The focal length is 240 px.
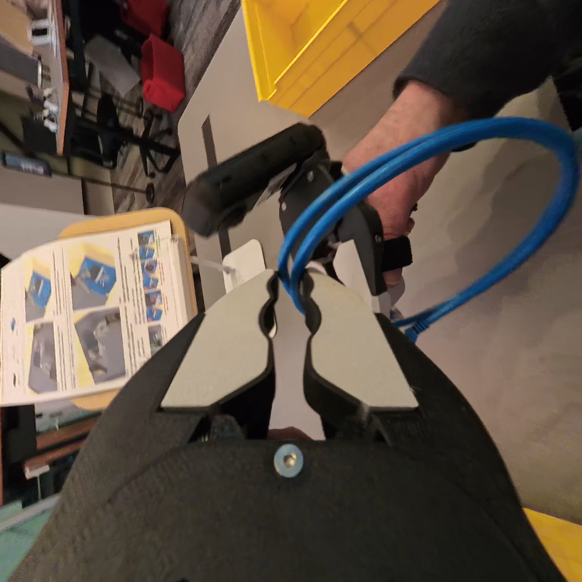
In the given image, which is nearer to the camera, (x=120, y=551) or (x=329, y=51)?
(x=120, y=551)

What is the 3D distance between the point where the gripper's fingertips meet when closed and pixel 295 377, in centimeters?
39.3

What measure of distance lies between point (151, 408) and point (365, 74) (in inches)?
18.95

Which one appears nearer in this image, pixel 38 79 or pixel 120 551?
pixel 120 551

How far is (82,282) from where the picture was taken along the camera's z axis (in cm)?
44.0

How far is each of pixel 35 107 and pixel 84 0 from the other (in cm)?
109.7

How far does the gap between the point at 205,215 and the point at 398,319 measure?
160 mm

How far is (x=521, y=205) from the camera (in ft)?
0.826

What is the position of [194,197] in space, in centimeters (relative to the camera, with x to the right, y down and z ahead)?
(-5.2, -5.1, 13.2)

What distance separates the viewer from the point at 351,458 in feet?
0.161

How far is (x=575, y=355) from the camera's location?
0.756ft

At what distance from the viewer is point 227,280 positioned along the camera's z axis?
637 mm

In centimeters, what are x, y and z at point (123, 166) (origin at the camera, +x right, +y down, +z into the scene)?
(-264.0, -196.6, 384.9)

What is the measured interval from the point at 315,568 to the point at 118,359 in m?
0.497

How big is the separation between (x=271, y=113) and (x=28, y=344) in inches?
25.30

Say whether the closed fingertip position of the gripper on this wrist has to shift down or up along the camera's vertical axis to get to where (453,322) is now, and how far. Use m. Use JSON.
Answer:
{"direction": "down", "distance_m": 0.049}

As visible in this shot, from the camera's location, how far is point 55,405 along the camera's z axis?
9.584ft

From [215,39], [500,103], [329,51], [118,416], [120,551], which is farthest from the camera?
[215,39]

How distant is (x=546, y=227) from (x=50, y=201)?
701.0 centimetres

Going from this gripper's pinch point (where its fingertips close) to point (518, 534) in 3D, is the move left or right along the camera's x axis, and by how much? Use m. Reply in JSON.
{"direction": "right", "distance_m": 0.040}

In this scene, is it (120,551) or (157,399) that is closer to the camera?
(120,551)

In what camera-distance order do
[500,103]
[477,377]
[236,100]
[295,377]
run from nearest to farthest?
1. [500,103]
2. [477,377]
3. [295,377]
4. [236,100]

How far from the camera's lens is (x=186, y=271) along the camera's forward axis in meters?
0.443

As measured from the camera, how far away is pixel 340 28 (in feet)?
0.963

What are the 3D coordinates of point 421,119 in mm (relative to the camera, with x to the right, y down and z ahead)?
(89, -117, 166)

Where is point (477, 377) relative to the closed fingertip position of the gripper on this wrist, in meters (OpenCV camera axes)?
(0.216, 0.111, 0.141)

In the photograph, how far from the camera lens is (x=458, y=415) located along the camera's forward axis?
61mm
